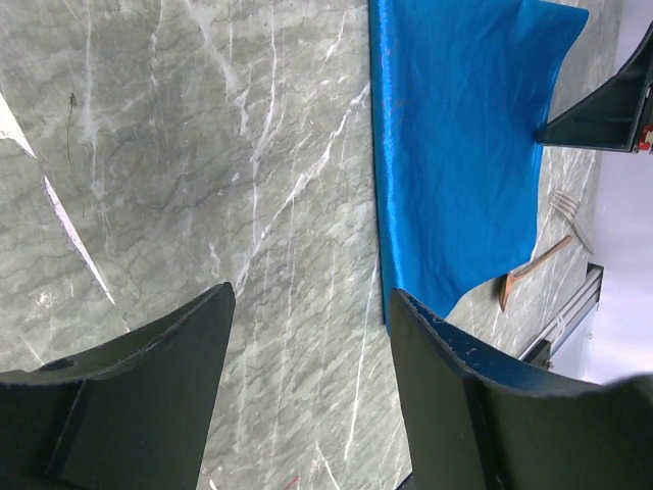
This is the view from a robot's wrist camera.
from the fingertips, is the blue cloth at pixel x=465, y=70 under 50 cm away Yes.
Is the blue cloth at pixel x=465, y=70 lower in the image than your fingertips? No.
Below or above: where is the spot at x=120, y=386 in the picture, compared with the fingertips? Below.
